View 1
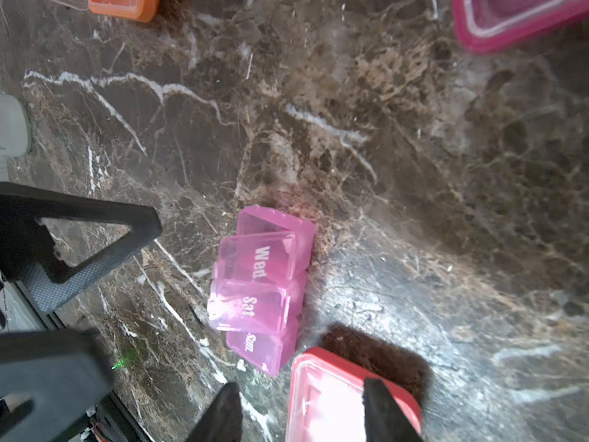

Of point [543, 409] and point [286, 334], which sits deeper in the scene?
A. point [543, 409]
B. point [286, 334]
B. point [286, 334]
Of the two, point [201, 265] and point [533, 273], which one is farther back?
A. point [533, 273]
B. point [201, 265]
B. point [201, 265]
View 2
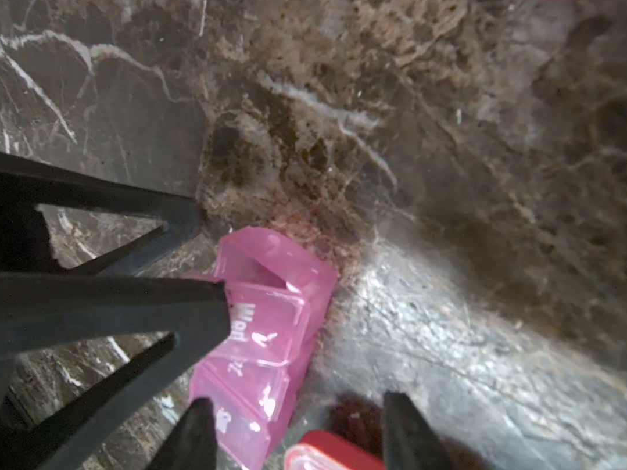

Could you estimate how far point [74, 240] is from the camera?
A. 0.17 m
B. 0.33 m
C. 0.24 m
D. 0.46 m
C. 0.24 m
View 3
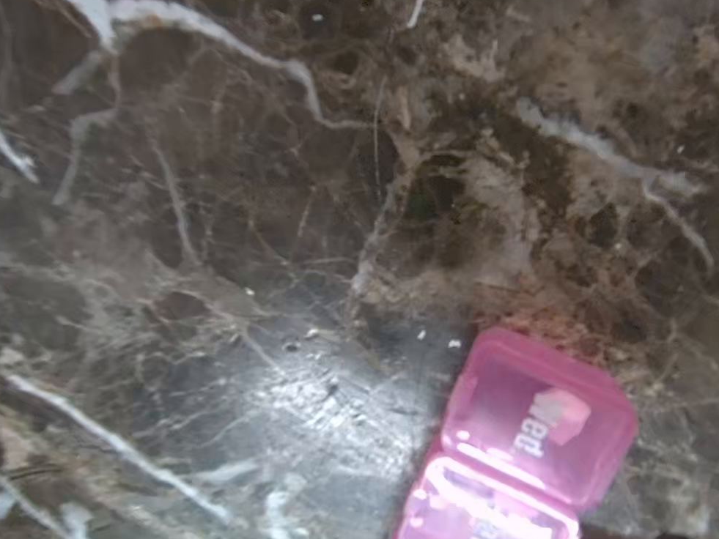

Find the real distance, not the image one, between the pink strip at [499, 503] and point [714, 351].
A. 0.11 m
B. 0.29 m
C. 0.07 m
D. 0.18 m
C. 0.07 m
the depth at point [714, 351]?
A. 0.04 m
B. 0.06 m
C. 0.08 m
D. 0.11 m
D. 0.11 m
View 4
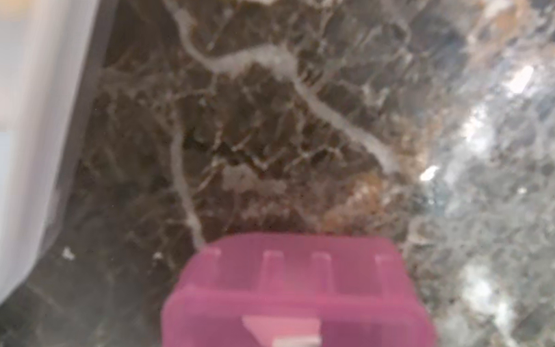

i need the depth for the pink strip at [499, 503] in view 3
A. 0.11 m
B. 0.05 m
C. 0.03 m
A. 0.11 m
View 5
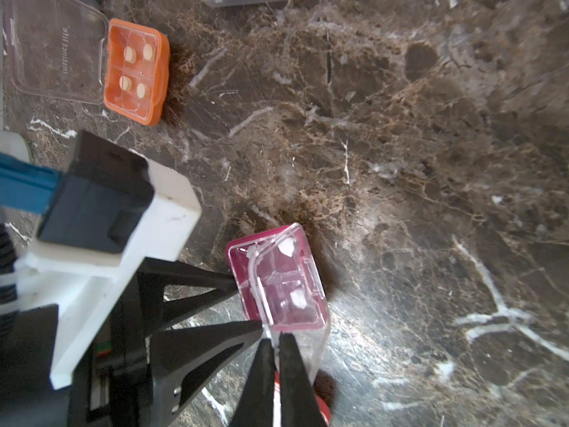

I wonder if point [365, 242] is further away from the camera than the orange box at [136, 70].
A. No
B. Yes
A. No
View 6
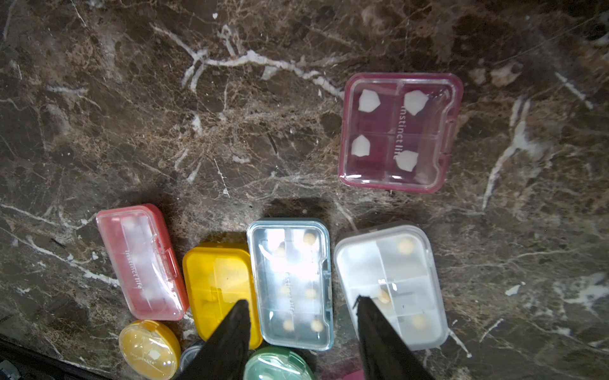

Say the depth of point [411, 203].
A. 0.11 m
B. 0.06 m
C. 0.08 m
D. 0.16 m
D. 0.16 m
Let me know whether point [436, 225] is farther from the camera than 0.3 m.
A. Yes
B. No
B. No
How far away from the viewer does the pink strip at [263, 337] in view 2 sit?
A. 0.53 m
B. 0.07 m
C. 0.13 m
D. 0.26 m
C. 0.13 m
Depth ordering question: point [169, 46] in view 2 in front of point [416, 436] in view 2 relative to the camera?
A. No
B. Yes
A. No
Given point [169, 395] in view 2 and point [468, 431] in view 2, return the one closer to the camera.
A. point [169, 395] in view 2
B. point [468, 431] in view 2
B. point [468, 431] in view 2
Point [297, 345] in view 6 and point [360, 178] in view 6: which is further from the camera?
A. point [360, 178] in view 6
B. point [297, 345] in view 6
B. point [297, 345] in view 6
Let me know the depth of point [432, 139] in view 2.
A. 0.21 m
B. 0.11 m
B. 0.11 m
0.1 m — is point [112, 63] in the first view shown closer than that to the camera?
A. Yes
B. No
B. No
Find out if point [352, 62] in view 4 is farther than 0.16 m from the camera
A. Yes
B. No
B. No
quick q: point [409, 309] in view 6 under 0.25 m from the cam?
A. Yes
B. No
A. Yes
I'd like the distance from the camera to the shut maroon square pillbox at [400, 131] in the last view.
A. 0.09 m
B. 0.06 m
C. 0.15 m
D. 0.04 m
C. 0.15 m
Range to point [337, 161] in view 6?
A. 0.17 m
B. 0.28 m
A. 0.17 m
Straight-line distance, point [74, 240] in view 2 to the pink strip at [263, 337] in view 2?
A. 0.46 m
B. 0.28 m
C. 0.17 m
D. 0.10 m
C. 0.17 m
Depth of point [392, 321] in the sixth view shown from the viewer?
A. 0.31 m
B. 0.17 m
B. 0.17 m
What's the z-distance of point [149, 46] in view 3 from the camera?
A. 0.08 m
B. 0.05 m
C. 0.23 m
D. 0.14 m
D. 0.14 m
